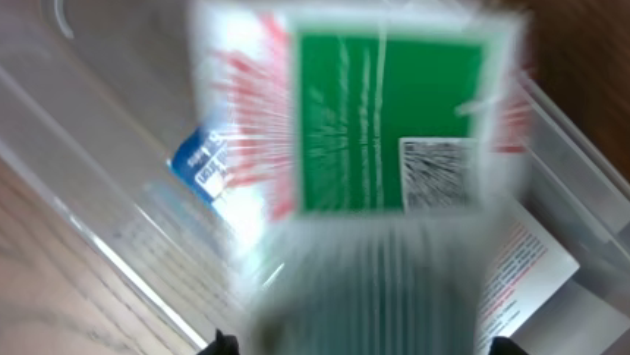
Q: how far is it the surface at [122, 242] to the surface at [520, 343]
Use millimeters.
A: 206 millimeters.
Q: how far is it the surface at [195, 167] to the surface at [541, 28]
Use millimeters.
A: 181 millimeters.
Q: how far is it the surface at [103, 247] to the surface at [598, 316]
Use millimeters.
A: 241 millimeters.
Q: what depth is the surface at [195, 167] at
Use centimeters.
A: 22.1 centimeters.
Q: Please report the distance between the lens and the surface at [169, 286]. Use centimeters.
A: 25.7 centimeters.
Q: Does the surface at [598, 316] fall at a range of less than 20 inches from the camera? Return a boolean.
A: True
